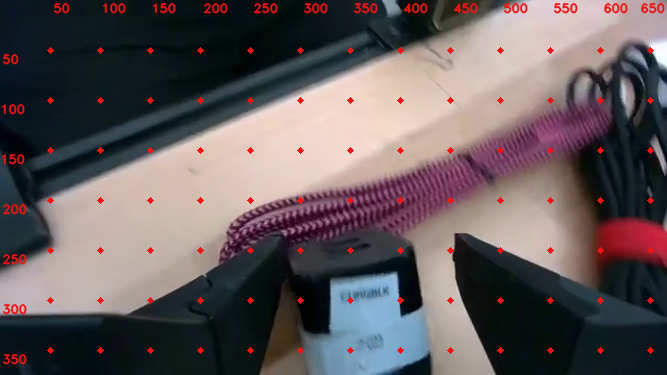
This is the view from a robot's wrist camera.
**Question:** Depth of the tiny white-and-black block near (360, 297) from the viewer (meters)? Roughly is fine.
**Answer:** 0.08 m

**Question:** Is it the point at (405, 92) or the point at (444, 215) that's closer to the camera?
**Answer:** the point at (444, 215)

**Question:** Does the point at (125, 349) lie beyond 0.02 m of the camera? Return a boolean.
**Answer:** true

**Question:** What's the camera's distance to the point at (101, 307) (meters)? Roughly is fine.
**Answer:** 0.11 m

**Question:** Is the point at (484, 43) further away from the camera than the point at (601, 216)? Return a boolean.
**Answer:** true

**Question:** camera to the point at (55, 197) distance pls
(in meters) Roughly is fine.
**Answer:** 0.12 m

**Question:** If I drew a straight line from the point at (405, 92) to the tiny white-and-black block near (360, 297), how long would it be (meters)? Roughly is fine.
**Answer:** 0.11 m

